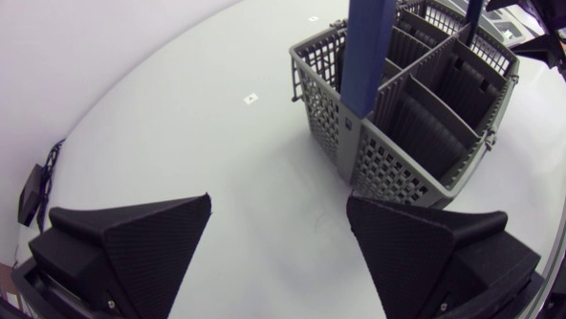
<question>which one is more distant point (216, 209) or the basket seen at (412, 132)</question>
<answer>point (216, 209)</answer>
<question>Depth of point (421, 4) from the viewer (inches)? Number only.</question>
<answer>7.0</answer>
<question>distance from camera to point (150, 37) (inches)? Number only.</question>
<answer>16.9</answer>
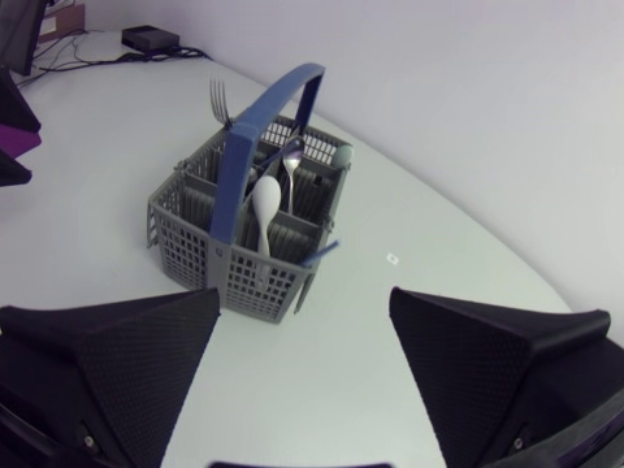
<question>which one is more distant point (420, 89) or the white spoon seen at (265, 209)</question>
<answer>point (420, 89)</answer>
<question>Depth of point (254, 427) from the viewer (inches)? Number only.</question>
<answer>9.1</answer>
<question>distance from camera to point (540, 102) (inches)? Number only.</question>
<answer>15.5</answer>
